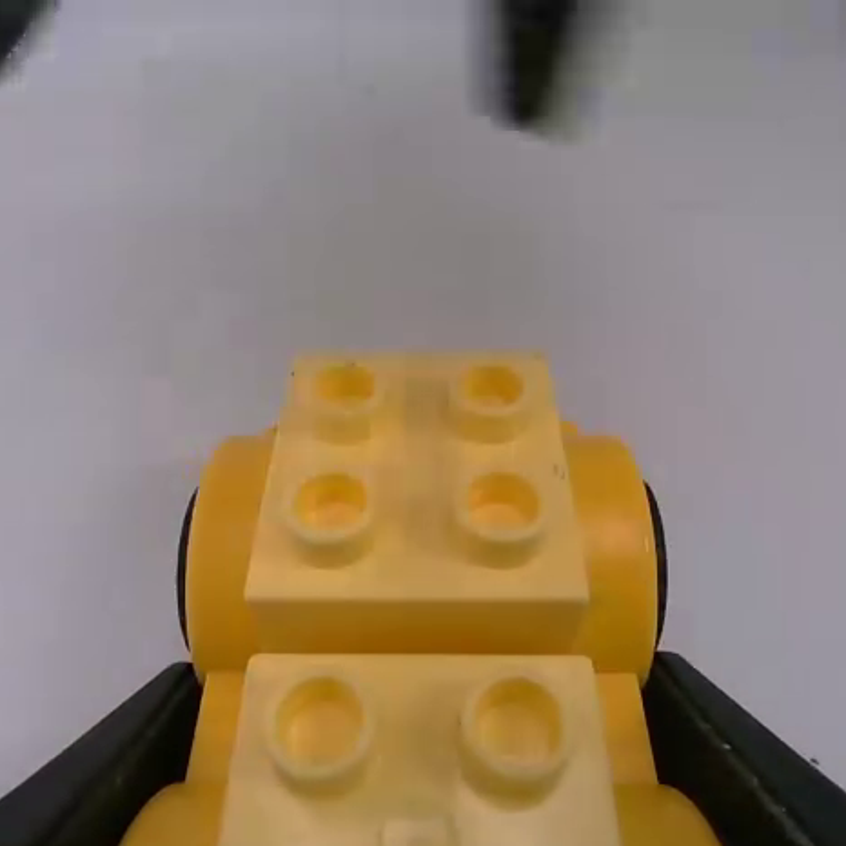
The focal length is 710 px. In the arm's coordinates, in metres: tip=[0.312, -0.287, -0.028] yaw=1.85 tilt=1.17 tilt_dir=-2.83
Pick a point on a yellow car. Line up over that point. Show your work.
Yellow car: pixel (418, 578)
Spot straight below the gripper: (422, 699)
Error right in the picture ~ 0.003 m
Error up in the picture ~ -0.001 m
Picture right, in the arm's axes = (cos(yaw), sin(yaw)) = (cos(1.85), sin(1.85)) = (-0.276, 0.961)
Picture up, in the arm's axes = (-sin(yaw), cos(yaw)) = (-0.961, -0.276)
Move = error right * picture right + error up * picture up = 0.003 * (-0.276, 0.961) + (-0.001) * (-0.961, -0.276) = (0.000, 0.003) m
New position = tip + move = (0.312, -0.287) + (0.000, 0.003) = (0.312, -0.284) m
Distance to move = sqrt(0.000**2 + 0.003**2) = 0.003 m
Already lined up (within 0.02 m)? 0.003 < 0.02, so yes
